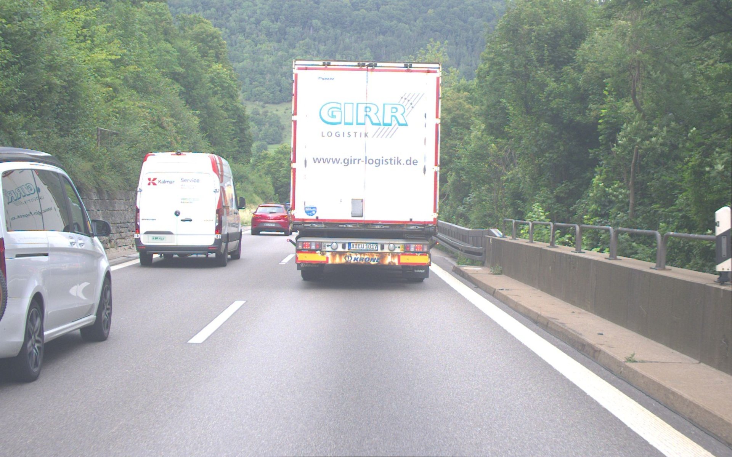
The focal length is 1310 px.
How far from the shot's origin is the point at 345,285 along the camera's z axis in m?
23.7

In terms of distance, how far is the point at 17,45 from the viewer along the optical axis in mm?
26145

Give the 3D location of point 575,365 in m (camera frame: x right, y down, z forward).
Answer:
(2.01, 1.34, 12.42)

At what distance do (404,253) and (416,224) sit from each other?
563 mm

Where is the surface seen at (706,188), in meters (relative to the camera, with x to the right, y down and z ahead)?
(7.77, -0.80, 29.63)

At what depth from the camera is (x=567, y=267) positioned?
779 inches

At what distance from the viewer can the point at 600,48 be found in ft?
153

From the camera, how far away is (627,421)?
30.1 feet

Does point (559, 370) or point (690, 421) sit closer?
point (690, 421)

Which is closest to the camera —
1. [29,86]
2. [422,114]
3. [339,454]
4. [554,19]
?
[339,454]

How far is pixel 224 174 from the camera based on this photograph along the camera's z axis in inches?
1105

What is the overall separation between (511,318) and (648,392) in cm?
675

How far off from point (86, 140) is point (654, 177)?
1666 cm

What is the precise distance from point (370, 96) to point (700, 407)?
13091mm

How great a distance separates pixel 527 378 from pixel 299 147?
10.6 meters

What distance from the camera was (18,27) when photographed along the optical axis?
2638 cm

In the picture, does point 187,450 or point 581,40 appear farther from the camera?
point 581,40

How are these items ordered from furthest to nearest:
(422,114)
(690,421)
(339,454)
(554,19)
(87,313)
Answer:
1. (554,19)
2. (422,114)
3. (87,313)
4. (690,421)
5. (339,454)

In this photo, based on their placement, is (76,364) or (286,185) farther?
(286,185)

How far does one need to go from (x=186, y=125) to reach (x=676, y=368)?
42.4 metres

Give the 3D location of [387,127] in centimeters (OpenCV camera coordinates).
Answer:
(39, -160, 2171)

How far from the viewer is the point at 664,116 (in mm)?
35911

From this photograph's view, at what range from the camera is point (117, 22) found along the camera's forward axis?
49450 mm
